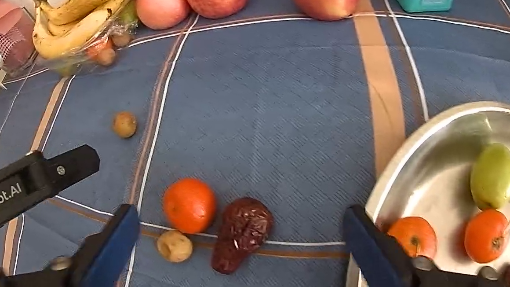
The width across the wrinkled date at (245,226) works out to 2.8 cm.
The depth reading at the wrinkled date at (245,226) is 15.8 cm.
